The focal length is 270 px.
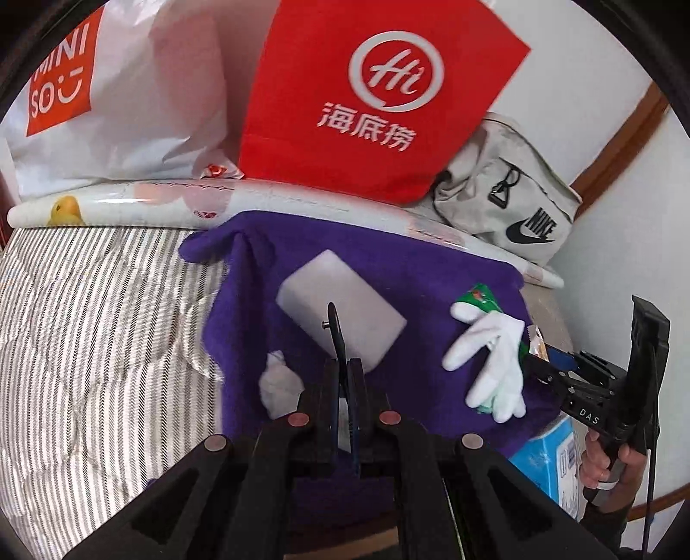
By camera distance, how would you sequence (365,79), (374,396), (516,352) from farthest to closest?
1. (516,352)
2. (365,79)
3. (374,396)

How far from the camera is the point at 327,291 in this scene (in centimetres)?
17.5

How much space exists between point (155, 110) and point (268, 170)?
0.140 meters

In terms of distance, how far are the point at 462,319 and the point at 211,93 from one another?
0.317 m

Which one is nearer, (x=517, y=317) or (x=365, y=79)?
(x=365, y=79)

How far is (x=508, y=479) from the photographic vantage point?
0.144 ft

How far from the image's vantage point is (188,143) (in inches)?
6.52

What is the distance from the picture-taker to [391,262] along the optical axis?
0.777 ft

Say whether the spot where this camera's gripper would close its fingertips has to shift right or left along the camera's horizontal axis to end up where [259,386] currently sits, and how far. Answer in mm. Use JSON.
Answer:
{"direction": "left", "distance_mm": 45}

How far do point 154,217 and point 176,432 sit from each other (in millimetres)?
157

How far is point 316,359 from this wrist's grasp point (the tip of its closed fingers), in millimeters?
53

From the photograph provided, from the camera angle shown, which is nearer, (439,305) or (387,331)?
(387,331)

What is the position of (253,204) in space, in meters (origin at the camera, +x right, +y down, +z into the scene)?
(-0.066, -0.071, 0.185)

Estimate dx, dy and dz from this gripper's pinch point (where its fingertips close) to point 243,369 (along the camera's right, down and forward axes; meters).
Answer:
(-0.052, 0.004, 0.004)

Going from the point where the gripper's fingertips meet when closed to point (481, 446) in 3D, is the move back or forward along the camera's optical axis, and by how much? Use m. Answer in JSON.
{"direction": "back", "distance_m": 0.072}

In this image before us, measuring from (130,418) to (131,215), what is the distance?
0.151 meters

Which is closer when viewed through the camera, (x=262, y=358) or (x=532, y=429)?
(x=262, y=358)

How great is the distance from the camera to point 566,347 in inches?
14.86

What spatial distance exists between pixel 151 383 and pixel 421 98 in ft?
1.034

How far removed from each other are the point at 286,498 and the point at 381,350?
130mm

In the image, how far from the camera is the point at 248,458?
6.2cm

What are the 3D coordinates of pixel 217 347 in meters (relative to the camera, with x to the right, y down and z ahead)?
(-0.069, 0.027, 0.135)

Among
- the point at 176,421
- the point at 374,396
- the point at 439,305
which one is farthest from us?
the point at 439,305

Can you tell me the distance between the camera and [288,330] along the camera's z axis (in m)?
0.182

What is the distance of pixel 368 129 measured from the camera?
21.6cm

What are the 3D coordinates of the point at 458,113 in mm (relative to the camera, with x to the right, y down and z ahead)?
(119, -188, 201)

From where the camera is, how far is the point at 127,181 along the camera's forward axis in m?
0.147
